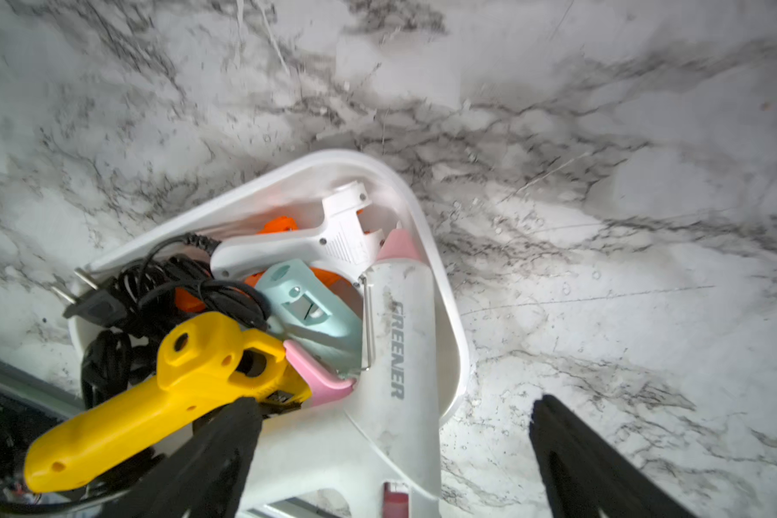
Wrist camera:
<question>If the image is turned a quarter turn clockwise, does the yellow glue gun at (208, 349) end up higher or lower than the pink nozzle at (398, 249)? Return JSON.</question>
<answer>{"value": "higher"}</answer>
<question>To separate the yellow glue gun at (208, 349) from the gripper, is it good advice to move the yellow glue gun at (208, 349) toward the camera image's right? Return JSON.</question>
<answer>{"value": "no"}</answer>
<question>Counting pixel rows from the top of the image, which of the yellow glue gun at (208, 349) or the pink nozzle at (398, 249) has the lower row index? Return JSON.</question>
<answer>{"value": "the pink nozzle"}</answer>
